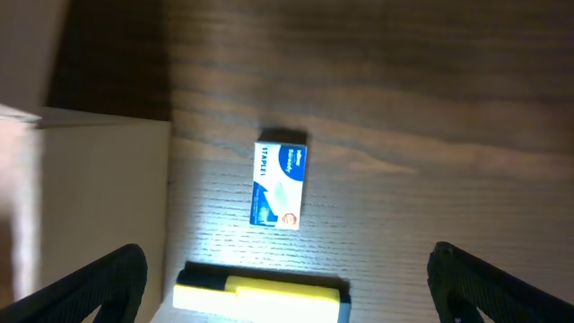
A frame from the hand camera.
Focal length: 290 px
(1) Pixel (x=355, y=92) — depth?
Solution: 17.7 centimetres
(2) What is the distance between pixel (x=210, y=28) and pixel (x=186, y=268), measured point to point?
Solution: 16.0 centimetres
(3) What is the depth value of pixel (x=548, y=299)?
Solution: 6.0 centimetres
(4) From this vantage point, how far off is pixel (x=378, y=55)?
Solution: 17.3 centimetres
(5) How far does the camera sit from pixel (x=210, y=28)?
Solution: 17.6 centimetres
